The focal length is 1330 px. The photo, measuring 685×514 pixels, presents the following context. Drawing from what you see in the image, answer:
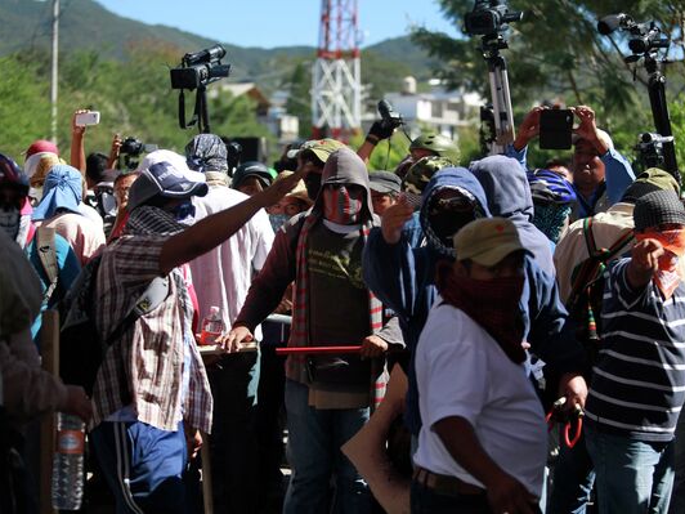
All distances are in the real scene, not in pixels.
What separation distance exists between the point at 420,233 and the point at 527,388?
1929mm

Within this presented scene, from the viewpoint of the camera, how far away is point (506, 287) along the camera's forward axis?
4.39 m

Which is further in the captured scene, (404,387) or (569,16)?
(569,16)

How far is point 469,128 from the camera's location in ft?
165

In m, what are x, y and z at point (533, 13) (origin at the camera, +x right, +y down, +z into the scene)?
(3.36, -4.28, 23.36)

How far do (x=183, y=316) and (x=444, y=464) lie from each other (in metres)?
1.57

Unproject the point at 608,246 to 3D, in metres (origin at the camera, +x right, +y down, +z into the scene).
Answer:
(1.34, -0.05, 6.69)

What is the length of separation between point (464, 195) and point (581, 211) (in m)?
3.46

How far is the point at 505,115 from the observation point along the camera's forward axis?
8046mm

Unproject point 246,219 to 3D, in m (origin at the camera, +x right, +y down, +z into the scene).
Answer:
(-0.36, -0.14, 4.97)

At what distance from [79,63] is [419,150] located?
5357 cm

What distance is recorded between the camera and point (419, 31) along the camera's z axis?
3037cm

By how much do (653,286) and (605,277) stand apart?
0.35 metres

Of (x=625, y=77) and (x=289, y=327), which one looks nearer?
(x=289, y=327)

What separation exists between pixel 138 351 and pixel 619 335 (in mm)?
2045

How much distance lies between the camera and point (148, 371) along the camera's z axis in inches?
209

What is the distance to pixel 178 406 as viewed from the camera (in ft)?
17.8

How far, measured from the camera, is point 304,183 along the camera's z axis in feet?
26.0

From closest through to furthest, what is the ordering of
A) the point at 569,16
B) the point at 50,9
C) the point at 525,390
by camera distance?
the point at 525,390 → the point at 569,16 → the point at 50,9

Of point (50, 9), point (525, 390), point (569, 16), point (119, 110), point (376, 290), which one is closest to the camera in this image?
point (525, 390)

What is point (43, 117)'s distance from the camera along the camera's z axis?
36664 millimetres

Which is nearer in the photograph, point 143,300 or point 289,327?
point 143,300

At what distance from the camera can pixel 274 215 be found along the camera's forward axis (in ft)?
29.5
